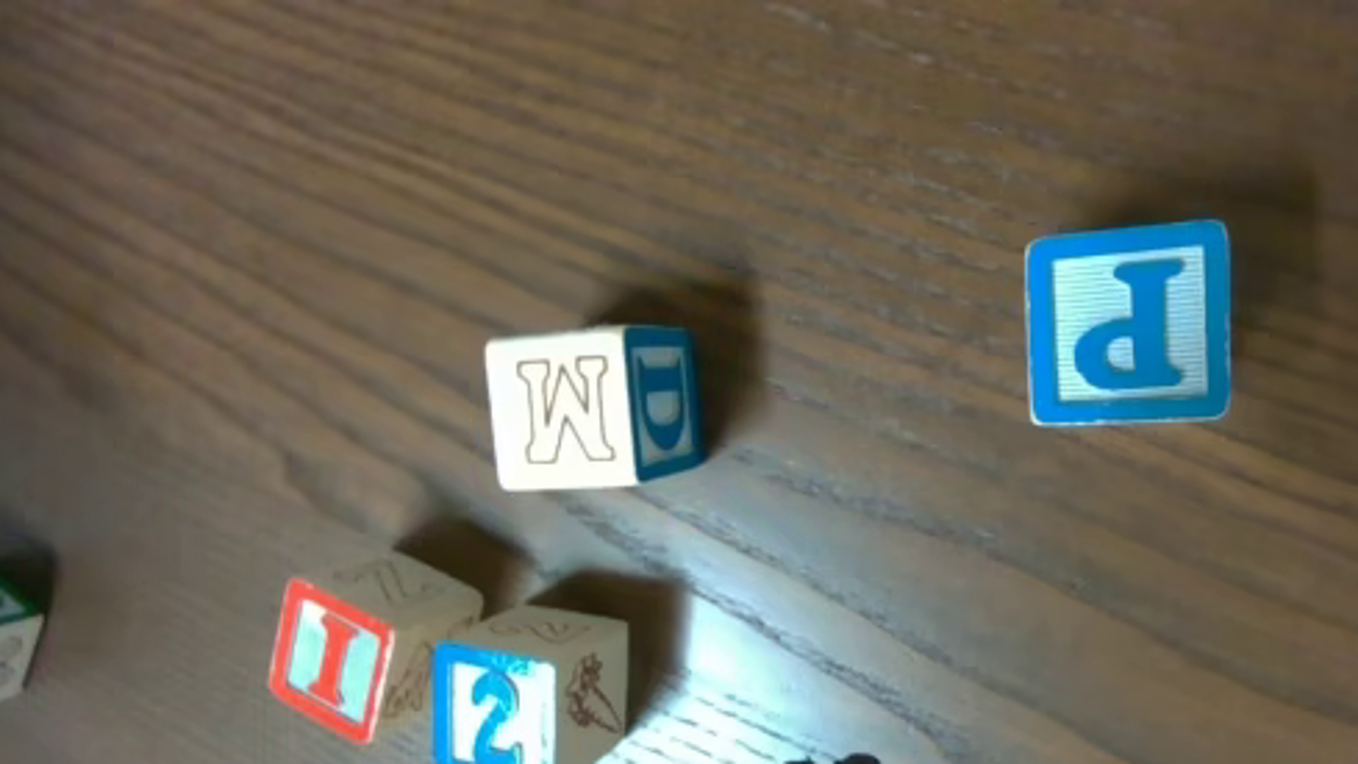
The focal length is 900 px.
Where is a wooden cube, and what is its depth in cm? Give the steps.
Pixel: (370, 612)
Edge pixels: (322, 722), (405, 556)
Size in pixels = sqrt((405 - 322)^2 + (722 - 556)^2) = 186 px
Physical size ≈ 4.1 cm
Distance = focal length * physical size / size in pixels = 900 * 4.1 / 186 = 19.8 cm
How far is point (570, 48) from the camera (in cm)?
19.1
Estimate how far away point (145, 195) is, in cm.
23.1
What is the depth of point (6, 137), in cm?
24.2
